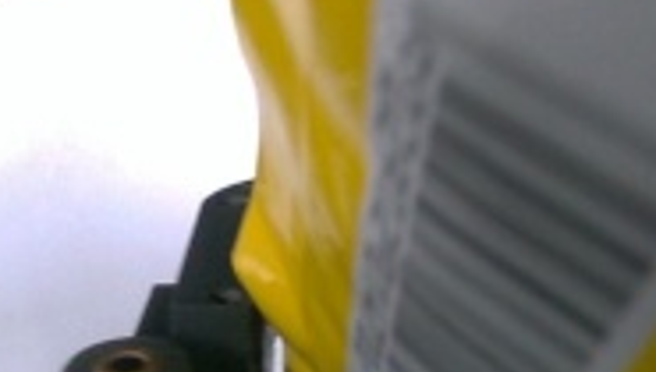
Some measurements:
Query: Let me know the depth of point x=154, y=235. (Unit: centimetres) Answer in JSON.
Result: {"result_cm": 26.2}
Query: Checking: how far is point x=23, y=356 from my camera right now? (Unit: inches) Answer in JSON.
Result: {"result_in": 9.5}
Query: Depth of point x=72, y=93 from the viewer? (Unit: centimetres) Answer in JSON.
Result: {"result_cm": 32.1}
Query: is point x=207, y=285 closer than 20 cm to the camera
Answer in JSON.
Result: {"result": true}
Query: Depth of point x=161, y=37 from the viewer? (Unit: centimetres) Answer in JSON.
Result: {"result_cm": 33.4}
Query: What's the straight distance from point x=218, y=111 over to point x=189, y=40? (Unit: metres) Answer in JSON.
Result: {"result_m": 0.049}
